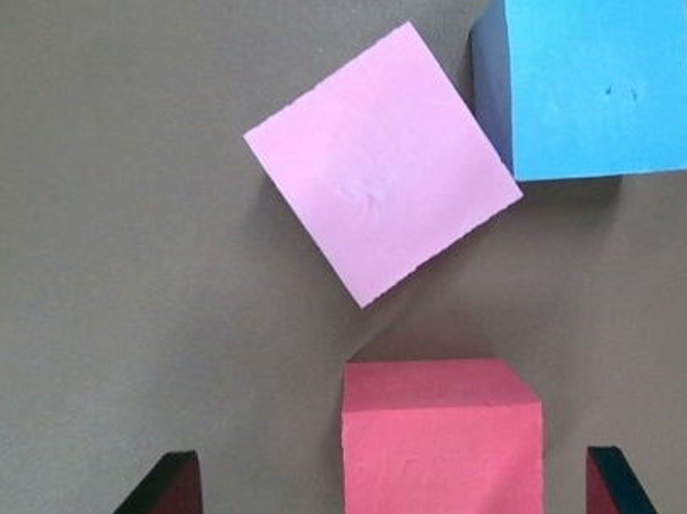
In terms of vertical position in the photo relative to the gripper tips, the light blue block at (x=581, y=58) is further up.
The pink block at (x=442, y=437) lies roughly 4.0 centimeters from the fingertips.
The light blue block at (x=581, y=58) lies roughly 12.7 centimeters from the fingertips.
